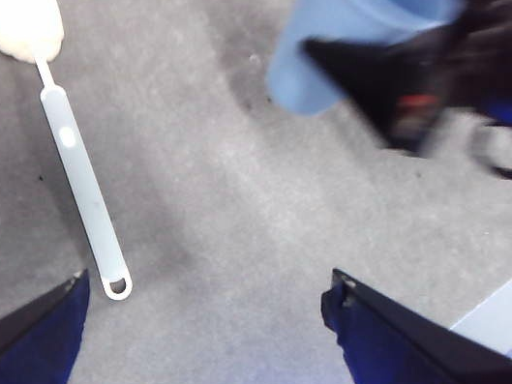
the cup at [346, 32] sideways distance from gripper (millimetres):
82 to the right
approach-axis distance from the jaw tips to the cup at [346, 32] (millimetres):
166
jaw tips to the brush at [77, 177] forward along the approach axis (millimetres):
198
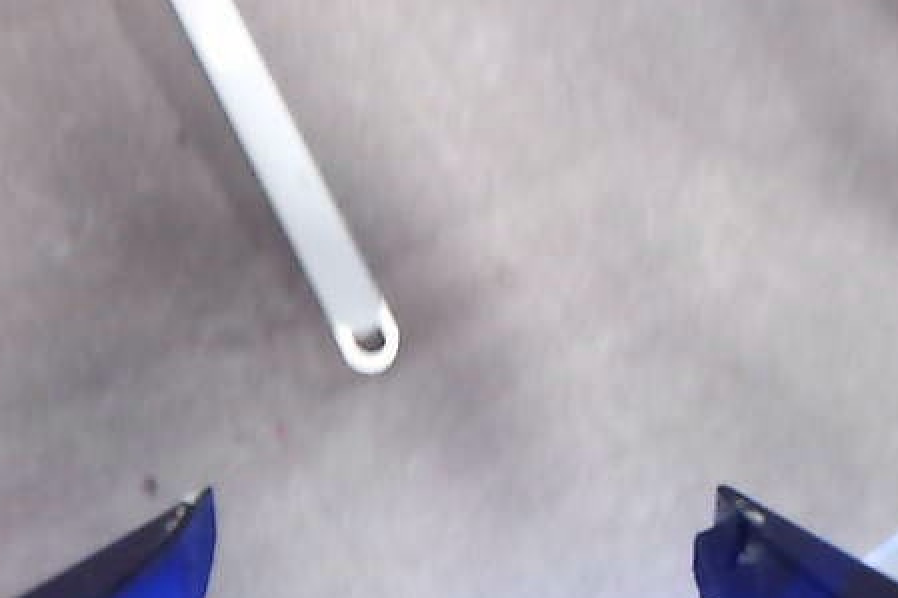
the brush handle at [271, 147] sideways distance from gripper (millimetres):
67 to the left
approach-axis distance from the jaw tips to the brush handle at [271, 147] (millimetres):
207
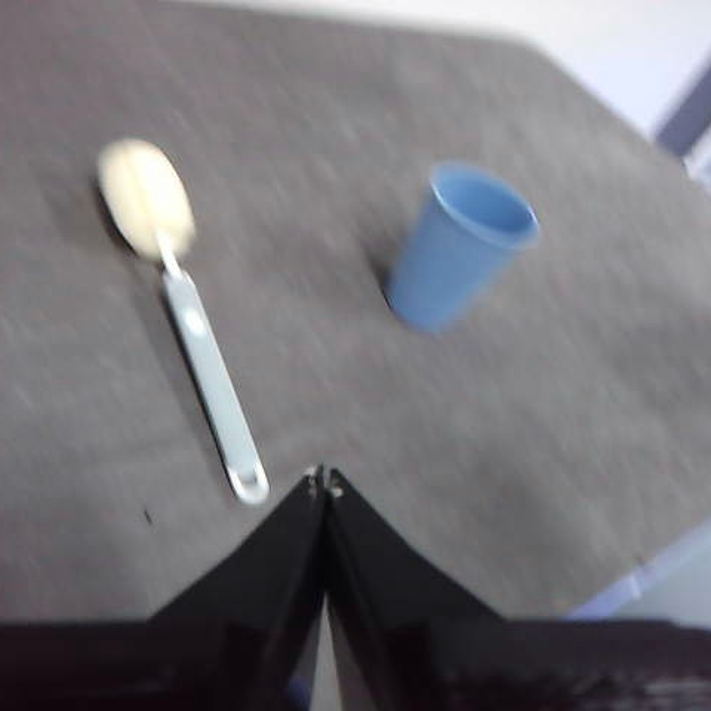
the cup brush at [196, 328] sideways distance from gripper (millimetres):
79 to the left
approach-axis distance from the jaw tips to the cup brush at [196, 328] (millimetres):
281
